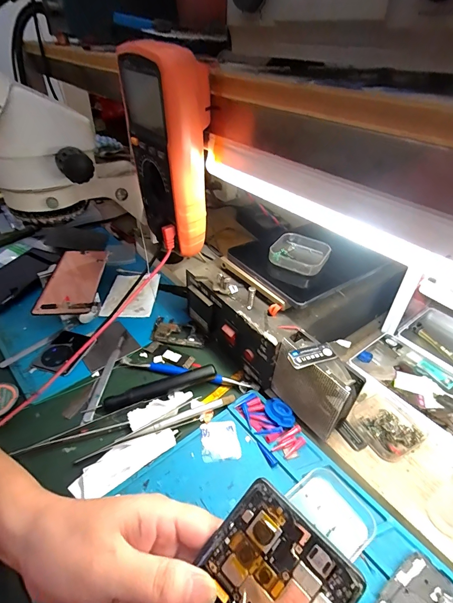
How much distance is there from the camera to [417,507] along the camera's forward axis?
29.8 centimetres

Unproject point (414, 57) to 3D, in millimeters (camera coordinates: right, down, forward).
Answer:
(102, -133, 178)

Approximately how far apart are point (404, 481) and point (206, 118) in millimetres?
383

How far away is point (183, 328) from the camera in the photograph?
464 millimetres

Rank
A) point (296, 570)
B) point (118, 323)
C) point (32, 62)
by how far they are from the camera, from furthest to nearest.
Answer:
point (32, 62) → point (118, 323) → point (296, 570)

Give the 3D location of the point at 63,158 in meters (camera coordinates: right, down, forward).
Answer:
(-0.165, -0.145, 0.332)

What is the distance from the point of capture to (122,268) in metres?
0.57

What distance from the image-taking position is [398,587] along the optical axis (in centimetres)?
24.1

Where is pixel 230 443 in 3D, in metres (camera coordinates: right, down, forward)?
(0.004, 0.143, 0.332)

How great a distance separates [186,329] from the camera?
46.3cm

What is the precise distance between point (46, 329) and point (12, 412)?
138 mm

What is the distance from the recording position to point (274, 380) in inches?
14.36

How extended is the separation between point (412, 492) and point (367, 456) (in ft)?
0.15

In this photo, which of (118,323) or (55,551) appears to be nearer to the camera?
(55,551)

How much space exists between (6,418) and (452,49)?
0.45m

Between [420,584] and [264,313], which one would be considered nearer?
[420,584]

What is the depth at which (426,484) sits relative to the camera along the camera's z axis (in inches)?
12.34

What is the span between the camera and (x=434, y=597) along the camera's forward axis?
236mm

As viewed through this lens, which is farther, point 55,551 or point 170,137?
point 170,137

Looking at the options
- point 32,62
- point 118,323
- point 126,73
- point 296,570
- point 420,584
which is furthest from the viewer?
point 32,62

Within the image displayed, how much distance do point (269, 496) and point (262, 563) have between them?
0.03 m

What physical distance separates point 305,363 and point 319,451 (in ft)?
0.32

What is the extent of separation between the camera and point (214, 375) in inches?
14.94
